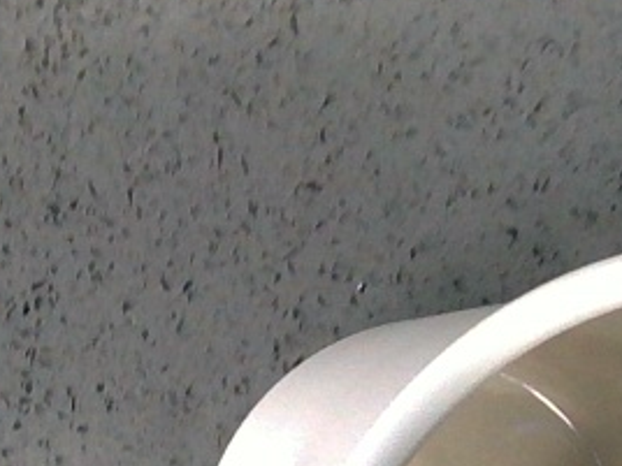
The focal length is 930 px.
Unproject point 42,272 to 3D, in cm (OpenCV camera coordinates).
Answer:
(-5.3, 0.8, 18.0)

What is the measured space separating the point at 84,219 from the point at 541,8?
10.7 centimetres

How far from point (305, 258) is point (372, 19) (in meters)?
0.053

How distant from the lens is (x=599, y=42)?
0.695ft

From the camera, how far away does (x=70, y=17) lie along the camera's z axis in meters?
0.192

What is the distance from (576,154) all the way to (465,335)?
0.136 m

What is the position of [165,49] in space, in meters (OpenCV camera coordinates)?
(-0.030, -0.037, 0.194)

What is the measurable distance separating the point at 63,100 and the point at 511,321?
0.434 ft

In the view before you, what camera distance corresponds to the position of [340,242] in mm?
193

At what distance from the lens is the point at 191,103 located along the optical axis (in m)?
0.193

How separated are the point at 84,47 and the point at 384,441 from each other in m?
0.137

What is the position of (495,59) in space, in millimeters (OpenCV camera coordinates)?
(38, -36, 207)

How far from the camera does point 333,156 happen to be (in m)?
0.196

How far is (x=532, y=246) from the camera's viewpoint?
7.89 inches

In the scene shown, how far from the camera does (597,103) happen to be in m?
0.209

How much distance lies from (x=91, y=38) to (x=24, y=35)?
14 mm

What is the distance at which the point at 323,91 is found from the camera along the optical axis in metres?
0.198

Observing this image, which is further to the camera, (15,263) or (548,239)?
(548,239)

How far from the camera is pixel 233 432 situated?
18.1 cm
